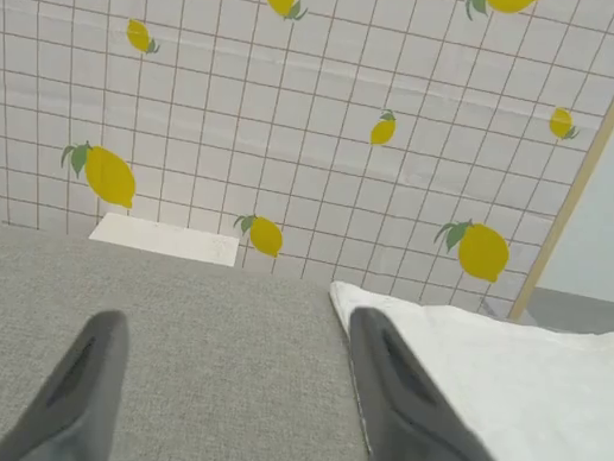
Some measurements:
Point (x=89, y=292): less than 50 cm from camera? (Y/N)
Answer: Y.
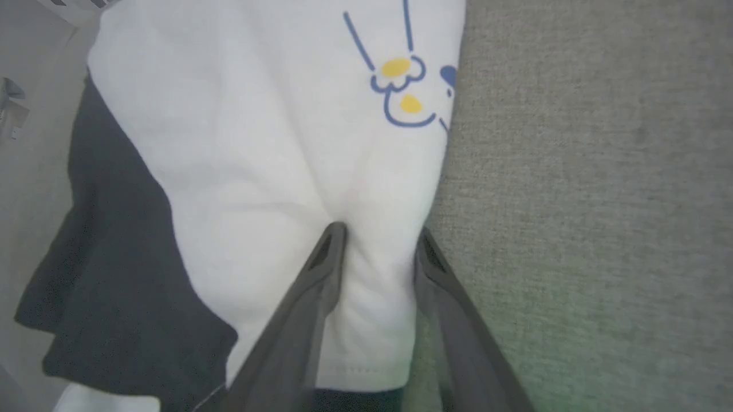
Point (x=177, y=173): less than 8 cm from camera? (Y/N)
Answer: N.
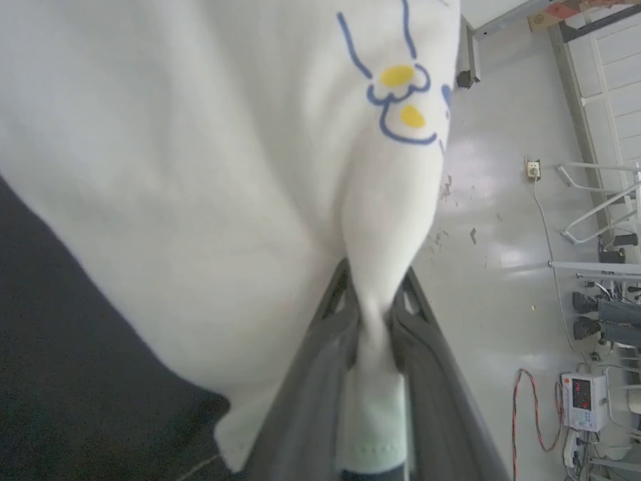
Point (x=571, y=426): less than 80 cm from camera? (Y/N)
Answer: N.
